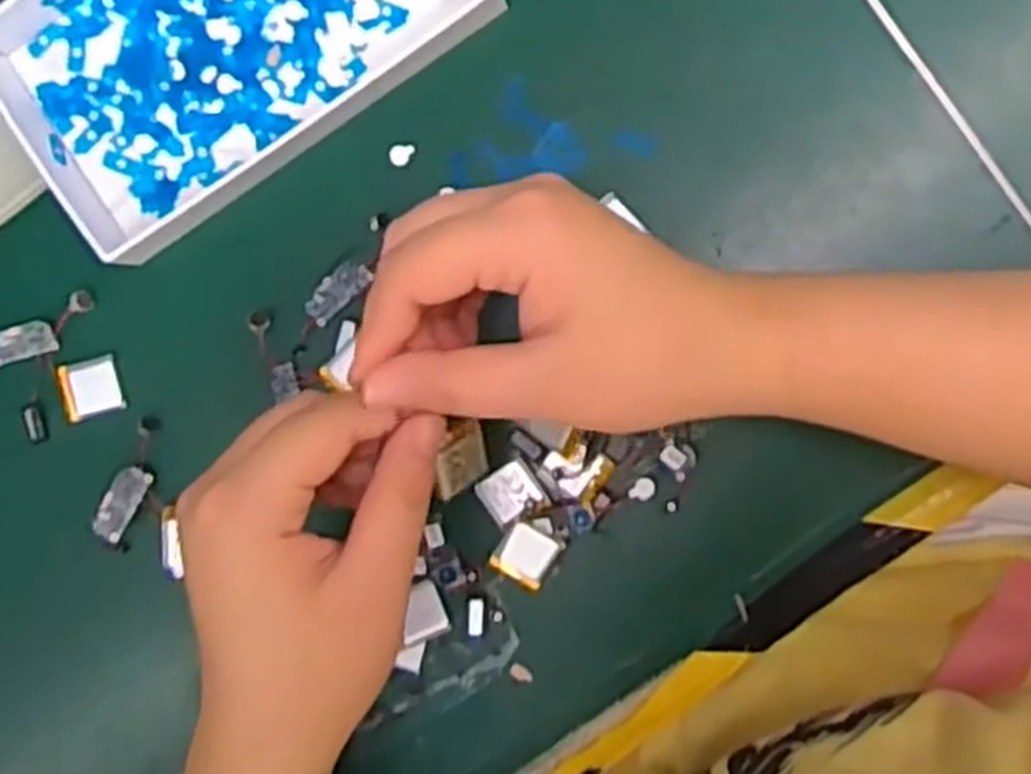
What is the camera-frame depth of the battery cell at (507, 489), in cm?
39.5
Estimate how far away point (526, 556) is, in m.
0.391
